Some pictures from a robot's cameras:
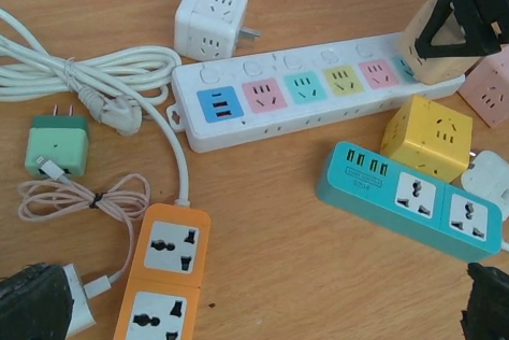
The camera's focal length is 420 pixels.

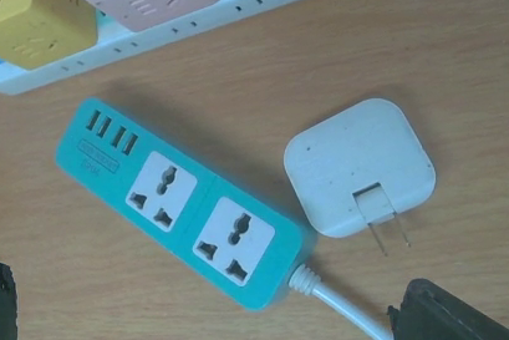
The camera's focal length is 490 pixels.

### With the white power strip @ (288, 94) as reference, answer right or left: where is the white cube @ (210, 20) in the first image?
Left

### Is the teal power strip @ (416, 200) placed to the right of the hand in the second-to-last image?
Yes

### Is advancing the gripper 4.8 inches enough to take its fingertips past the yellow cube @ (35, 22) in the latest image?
No

